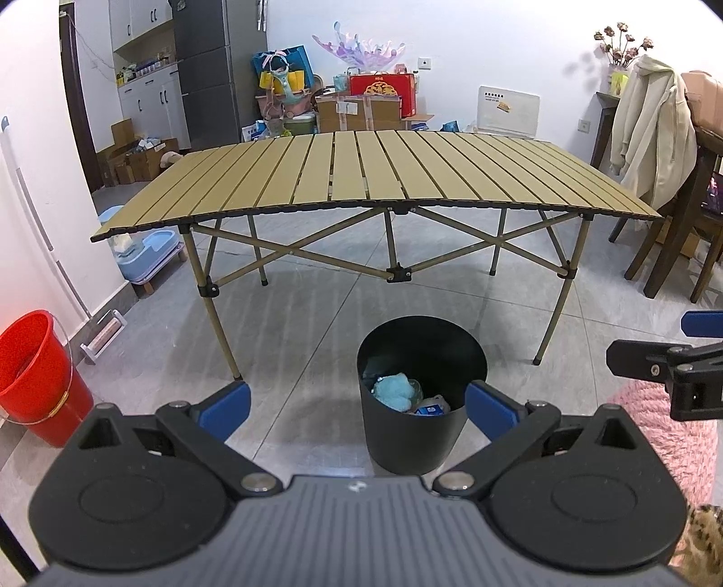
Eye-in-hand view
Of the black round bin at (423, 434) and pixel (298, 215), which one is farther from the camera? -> That's pixel (298, 215).
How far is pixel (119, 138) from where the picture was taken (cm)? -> Approximately 259.5 centimeters.
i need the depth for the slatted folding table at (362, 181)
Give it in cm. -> Its depth is about 56.9 centimeters.
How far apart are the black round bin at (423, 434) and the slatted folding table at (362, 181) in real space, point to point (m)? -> Close to 0.442 meters.
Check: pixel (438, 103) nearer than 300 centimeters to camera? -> yes
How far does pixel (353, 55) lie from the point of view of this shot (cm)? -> About 192.9 centimeters.
